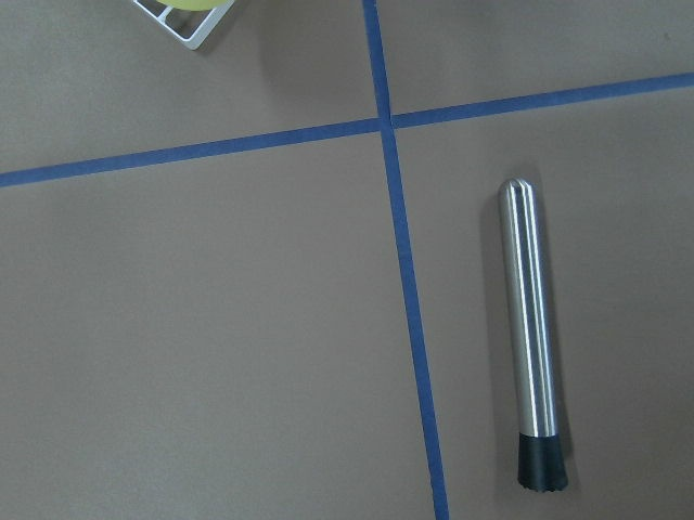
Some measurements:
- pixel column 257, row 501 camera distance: 362 mm
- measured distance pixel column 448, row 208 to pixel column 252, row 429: 211 mm
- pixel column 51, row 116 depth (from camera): 362 mm
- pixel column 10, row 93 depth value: 362 mm
